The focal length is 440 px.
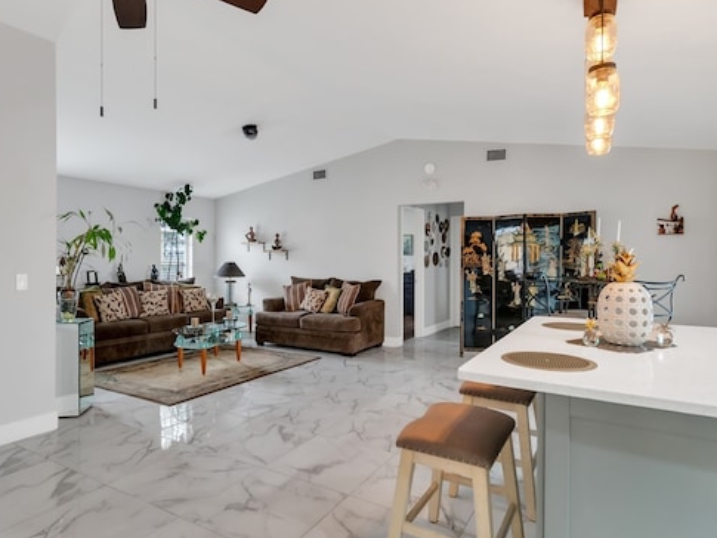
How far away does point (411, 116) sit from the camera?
4.95 m

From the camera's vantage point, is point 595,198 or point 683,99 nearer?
point 683,99

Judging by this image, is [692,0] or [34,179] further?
[34,179]

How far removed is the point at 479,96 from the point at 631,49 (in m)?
1.41

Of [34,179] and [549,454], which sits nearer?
[549,454]

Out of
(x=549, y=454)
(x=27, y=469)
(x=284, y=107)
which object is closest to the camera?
(x=549, y=454)

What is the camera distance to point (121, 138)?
5136 mm

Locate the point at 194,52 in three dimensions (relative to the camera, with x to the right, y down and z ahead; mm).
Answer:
(-1376, -1810, 3609)

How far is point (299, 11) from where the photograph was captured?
286cm

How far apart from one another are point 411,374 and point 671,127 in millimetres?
3369

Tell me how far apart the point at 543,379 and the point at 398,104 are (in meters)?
3.73

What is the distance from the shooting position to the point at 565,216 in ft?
17.4

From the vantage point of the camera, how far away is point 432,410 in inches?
75.1

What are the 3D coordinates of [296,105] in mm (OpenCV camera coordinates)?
(-686, -1781, 4778)

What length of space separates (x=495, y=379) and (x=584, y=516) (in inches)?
22.4

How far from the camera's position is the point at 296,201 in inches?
289

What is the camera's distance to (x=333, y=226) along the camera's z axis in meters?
7.01

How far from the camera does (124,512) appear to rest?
2.19 metres

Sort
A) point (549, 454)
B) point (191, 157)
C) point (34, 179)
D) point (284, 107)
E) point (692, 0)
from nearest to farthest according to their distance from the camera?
1. point (549, 454)
2. point (692, 0)
3. point (34, 179)
4. point (284, 107)
5. point (191, 157)

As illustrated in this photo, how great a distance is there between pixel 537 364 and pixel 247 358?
4.56 meters

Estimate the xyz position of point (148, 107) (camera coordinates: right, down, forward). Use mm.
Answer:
(-2182, -1678, 4465)

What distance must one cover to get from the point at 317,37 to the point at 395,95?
1243 mm

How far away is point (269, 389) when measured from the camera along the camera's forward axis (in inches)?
171
